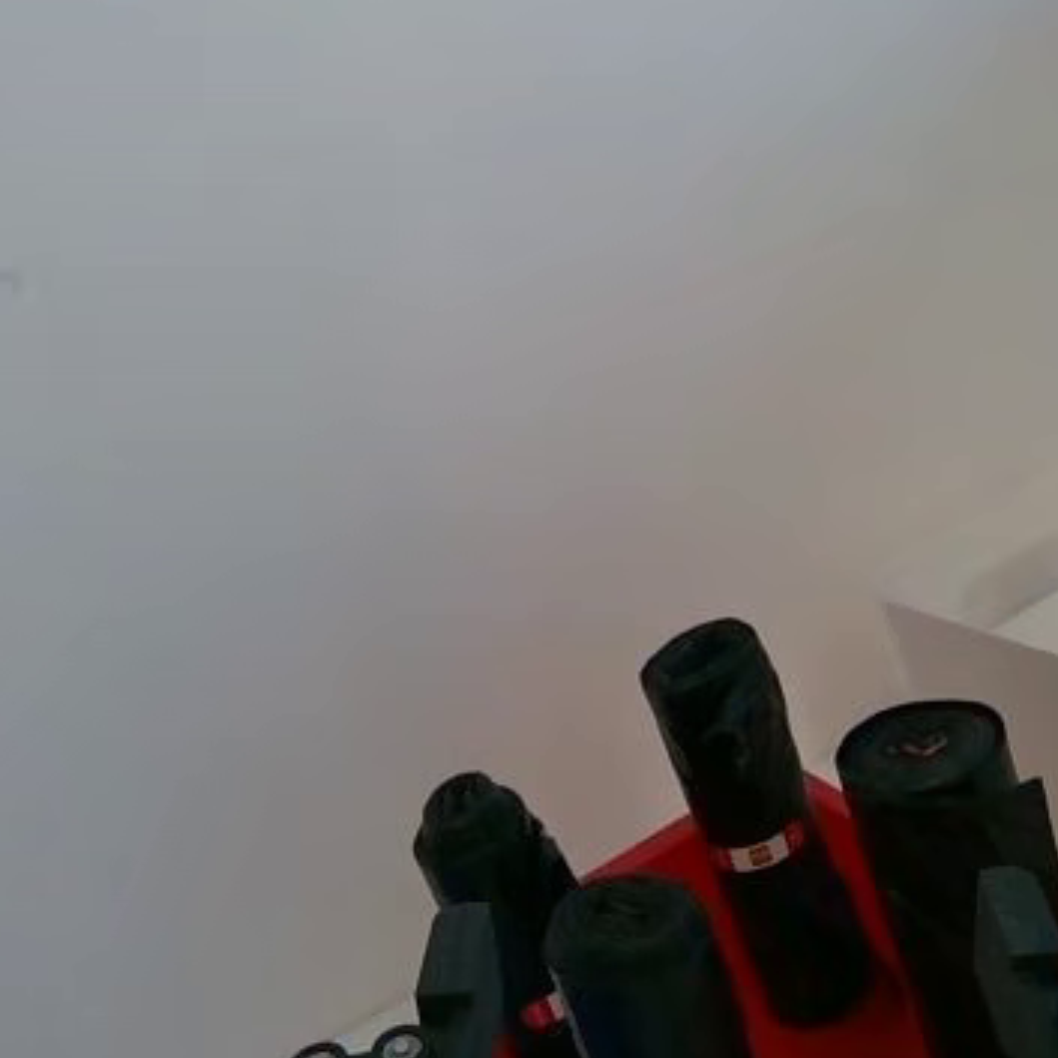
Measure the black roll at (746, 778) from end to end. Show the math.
Physical size ≈ 15.9 cm
Opposite edges: (689, 629), (838, 1015)
Size in pixels = sqrt((838 - 689)^2 + (1015 - 629)^2) = 414 px
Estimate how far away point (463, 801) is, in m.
0.365
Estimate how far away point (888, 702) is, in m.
0.654
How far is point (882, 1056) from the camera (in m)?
0.429
